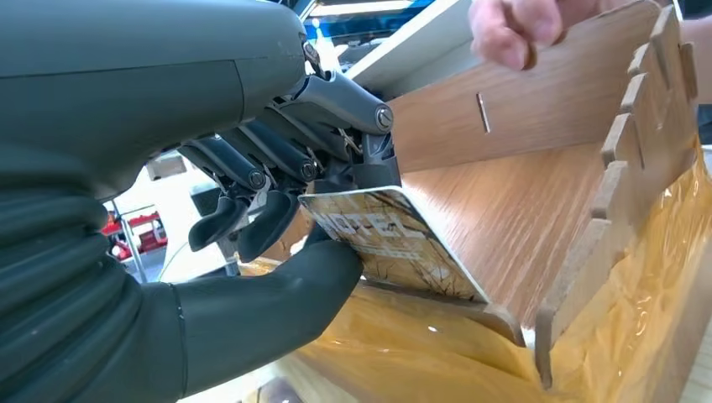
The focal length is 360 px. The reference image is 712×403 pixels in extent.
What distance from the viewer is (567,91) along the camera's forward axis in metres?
0.18

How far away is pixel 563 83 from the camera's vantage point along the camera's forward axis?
0.18 meters

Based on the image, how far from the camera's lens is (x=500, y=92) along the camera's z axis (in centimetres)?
21.2

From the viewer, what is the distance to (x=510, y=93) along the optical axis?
207 mm
